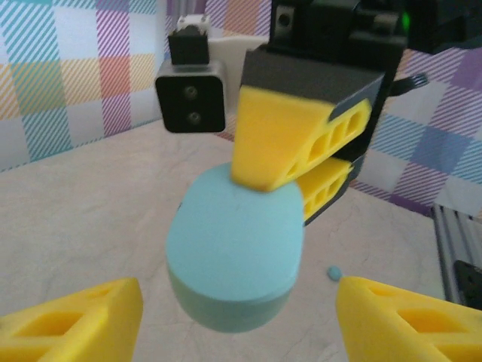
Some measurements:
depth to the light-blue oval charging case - 3 inches
